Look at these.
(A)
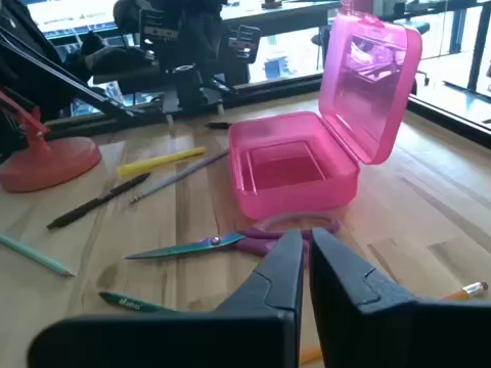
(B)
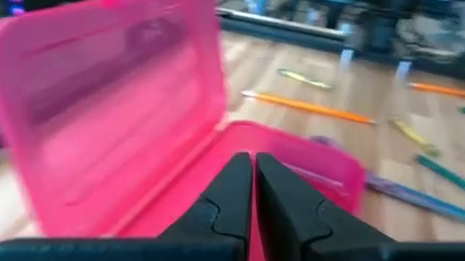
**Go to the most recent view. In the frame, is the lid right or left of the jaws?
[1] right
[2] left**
2

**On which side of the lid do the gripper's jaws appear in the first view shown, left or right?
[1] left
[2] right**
1

